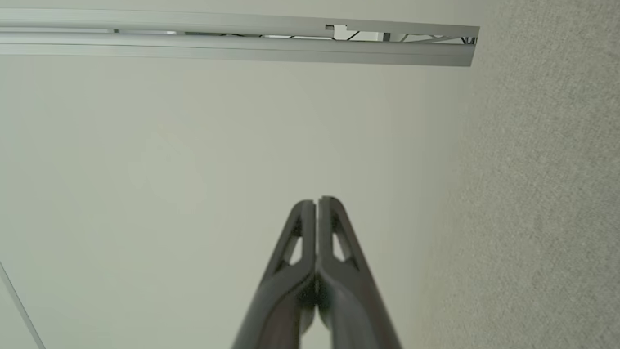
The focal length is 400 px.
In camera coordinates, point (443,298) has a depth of 44.0 cm.
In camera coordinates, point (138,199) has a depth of 86.3 cm.
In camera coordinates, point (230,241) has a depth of 91.6 cm.
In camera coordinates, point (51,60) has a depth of 72.5 cm.
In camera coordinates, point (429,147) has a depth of 79.0 cm.
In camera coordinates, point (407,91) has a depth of 73.8 cm.
